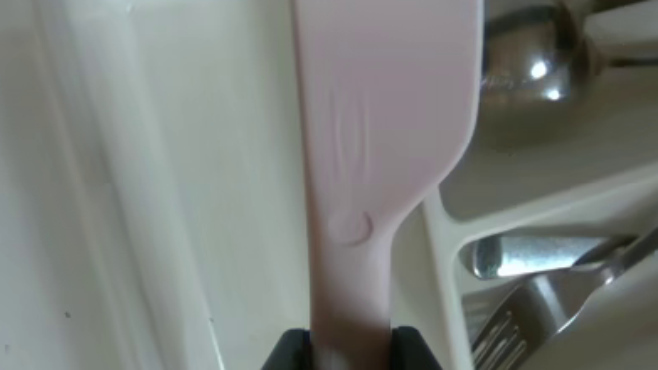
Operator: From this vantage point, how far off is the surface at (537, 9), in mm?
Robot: about 195 mm
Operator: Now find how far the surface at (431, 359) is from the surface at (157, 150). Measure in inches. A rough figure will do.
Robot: about 5 in
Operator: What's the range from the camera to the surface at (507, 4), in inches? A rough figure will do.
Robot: about 8 in
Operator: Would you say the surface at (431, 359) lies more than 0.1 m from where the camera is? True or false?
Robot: false
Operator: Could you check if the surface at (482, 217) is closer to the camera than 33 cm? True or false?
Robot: true
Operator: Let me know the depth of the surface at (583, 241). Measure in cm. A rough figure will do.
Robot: about 22 cm
